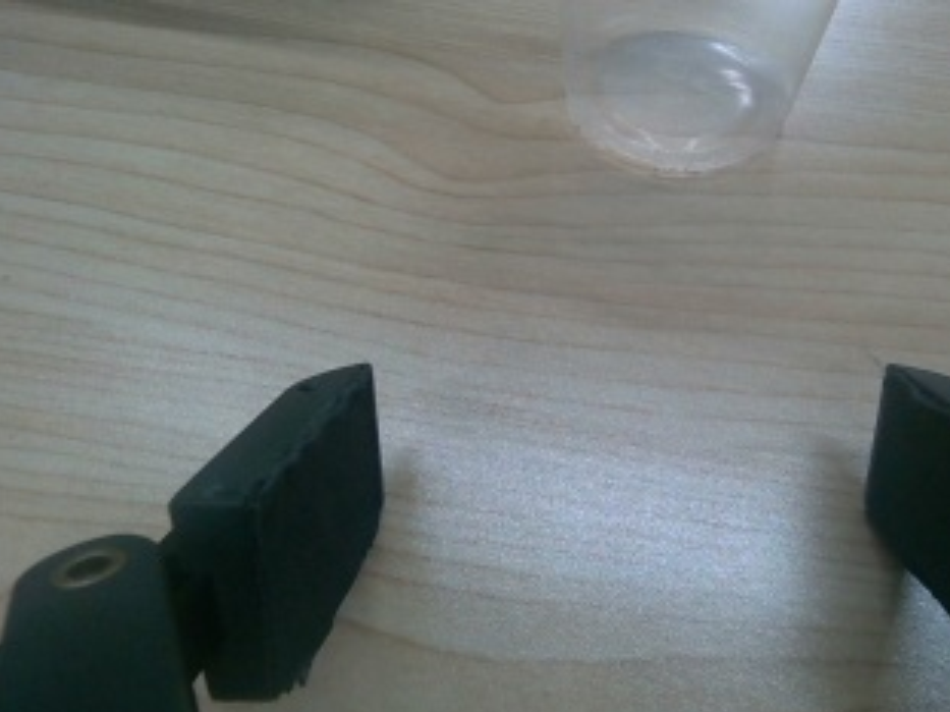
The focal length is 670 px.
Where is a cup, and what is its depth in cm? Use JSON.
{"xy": [682, 68], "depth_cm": 14.4}
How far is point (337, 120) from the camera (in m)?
0.15
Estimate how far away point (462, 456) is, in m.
0.11
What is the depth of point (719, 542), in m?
0.10
